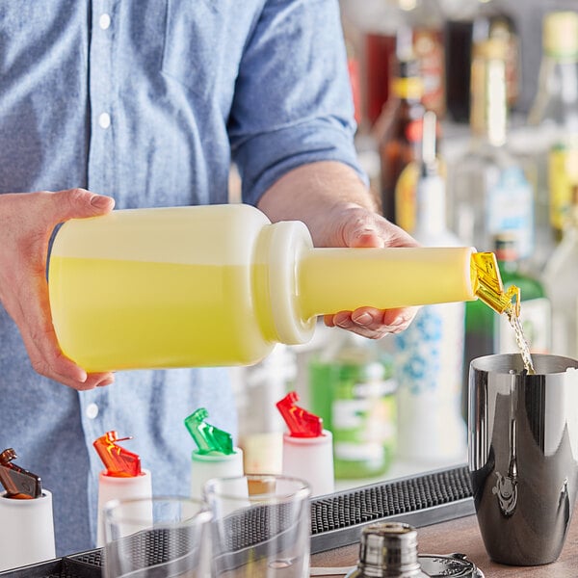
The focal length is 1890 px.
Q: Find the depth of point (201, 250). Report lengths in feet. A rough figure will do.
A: approximately 4 feet
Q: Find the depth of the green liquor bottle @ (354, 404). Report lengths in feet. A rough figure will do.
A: approximately 6 feet
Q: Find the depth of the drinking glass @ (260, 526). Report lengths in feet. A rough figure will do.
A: approximately 4 feet
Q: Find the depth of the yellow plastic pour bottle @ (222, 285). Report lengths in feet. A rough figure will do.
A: approximately 4 feet
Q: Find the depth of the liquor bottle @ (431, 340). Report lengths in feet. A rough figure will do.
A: approximately 6 feet
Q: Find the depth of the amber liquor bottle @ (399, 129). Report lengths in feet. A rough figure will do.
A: approximately 7 feet
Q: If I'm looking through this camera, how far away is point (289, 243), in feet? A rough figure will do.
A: approximately 4 feet
